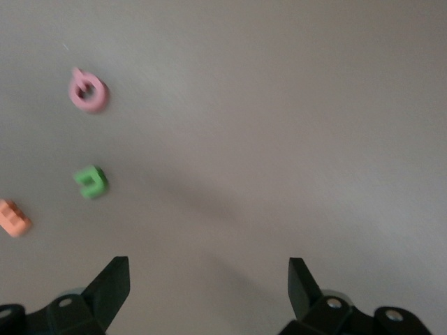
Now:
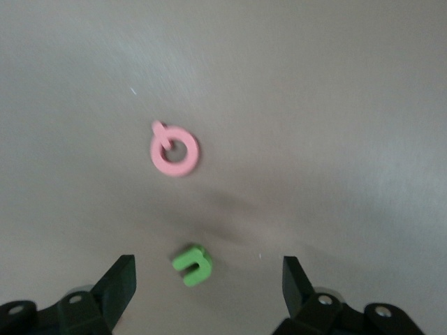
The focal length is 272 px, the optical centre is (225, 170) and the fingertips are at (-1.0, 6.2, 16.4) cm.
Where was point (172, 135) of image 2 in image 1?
[87, 79]
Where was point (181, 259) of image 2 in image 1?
[80, 173]
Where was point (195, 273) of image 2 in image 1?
[89, 185]
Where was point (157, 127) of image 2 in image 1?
[75, 71]
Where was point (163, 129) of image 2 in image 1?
[80, 74]
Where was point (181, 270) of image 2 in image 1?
[79, 181]
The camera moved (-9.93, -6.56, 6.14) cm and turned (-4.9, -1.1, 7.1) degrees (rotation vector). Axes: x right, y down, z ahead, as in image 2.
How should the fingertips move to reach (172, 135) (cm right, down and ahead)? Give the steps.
Match in image 1: (87, 79)
Lens distortion: small
Without the rotation = (87, 79) rotated by (4.9, 1.1, -7.1) degrees = (78, 72)
Parallax in x = 78 − 172 = -94 px
Pixels from centre = 78 − 225 = -147 px
Depth = (focal length × move right − pixels from centre × move ahead) / parallax = (272 × (-9.93) − (-147) × 6.14) / (-94) = (-2700.96 − (-902.58)) / (-94) = -1798.38 / (-94) = 19.1 cm
Right of the camera = (x − centre x) × depth / focal length = (172 − 225) × 19.1 / 272 = -3.7 cm
Down from the camera = (y − centre y) × depth / focal length = (135 − 170) × 19.1 / 272 = -2.5 cm
Offset = (right, down, depth) − fingertips = (-3.7, -2.5, 19.1) − (-1.0, 6.2, 16.4) = (-2.7, -8.7, 2.7) cm
Between the fingers? no
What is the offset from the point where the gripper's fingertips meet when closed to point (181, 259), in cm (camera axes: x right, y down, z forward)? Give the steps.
Match in image 1: (80, 173)
Lens distortion: small
Without the rotation = (80, 173) rotated by (4.9, 1.1, -7.1) degrees = (87, 167)
Parallax in x = 87 − 181 = -94 px
Pixels from centre = 87 − 225 = -138 px
Depth = (focal length × move right − pixels from centre × move ahead) / parallax = (272 × (-9.93) − (-138) × 6.14) / (-94) = (-2700.96 − (-847.32)) / (-94) = -1853.64 / (-94) = 19.7 cm
Right of the camera = (x − centre x) × depth / focal length = (181 − 225) × 19.7 / 272 = -3.2 cm
Down from the camera = (y − centre y) × depth / focal length = (259 − 170) × 19.7 / 272 = 6.4 cm
Offset = (right, down, depth) − fingertips = (-3.2, 6.4, 19.7) − (-1.0, 6.2, 16.4) = (-2.2, 0.2, 3.3) cm
Between the fingers? no
